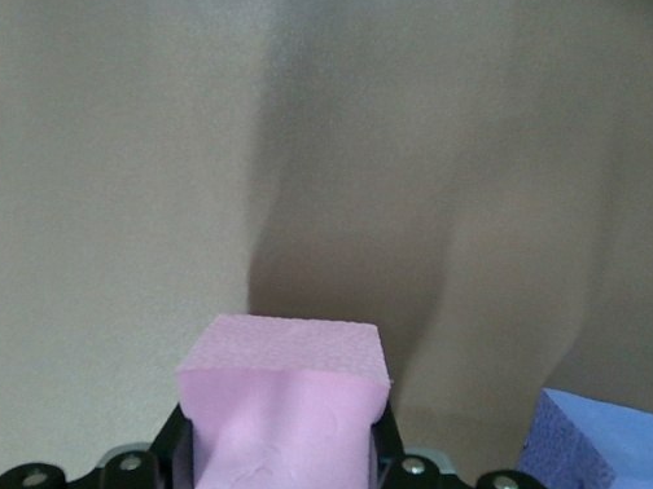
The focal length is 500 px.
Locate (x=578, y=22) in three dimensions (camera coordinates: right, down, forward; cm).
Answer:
(9.5, -8.4, 19.0)

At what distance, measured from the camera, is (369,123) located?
197mm

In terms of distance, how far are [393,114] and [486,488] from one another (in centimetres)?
13.7

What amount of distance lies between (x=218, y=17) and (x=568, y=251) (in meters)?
0.17

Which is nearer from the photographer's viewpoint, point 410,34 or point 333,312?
point 410,34

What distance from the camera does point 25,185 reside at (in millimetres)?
202

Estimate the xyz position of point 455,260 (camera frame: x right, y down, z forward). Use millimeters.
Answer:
(53, 7, 207)

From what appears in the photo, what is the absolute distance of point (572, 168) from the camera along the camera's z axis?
0.20 metres

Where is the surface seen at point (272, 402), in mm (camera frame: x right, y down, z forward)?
(-14, 43, 135)

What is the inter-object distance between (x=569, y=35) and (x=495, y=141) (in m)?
0.05

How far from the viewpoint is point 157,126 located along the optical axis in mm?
198

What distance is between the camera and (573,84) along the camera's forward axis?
19.4 centimetres

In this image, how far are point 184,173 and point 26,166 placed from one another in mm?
65

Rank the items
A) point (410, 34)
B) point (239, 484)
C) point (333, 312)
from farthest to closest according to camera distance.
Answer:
point (333, 312) > point (410, 34) > point (239, 484)

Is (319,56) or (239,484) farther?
(319,56)

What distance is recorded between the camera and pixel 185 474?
0.13 m

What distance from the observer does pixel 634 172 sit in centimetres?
20.0

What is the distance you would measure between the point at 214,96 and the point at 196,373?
112 mm

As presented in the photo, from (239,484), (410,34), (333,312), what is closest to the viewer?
(239,484)

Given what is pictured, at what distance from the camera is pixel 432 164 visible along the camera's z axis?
0.20 meters

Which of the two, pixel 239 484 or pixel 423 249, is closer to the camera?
pixel 239 484

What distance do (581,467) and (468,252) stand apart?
0.09 meters

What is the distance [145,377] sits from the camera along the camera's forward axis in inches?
8.55
